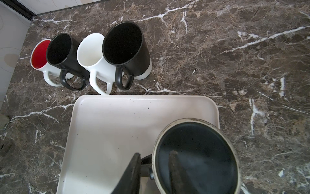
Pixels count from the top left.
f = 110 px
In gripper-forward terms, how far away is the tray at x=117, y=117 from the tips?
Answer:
0.174 m
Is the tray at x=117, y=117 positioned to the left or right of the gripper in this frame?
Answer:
left
